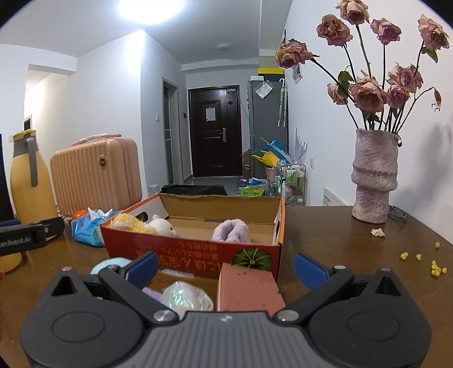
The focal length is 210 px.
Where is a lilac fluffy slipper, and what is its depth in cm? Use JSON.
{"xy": [232, 230], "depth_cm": 35.1}
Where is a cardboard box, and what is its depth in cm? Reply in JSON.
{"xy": [194, 216], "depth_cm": 53.4}
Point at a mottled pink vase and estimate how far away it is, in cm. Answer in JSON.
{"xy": [375, 173], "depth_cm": 40.9}
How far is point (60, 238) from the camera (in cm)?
43.3
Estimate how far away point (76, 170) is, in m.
0.498
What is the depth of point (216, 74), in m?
4.022
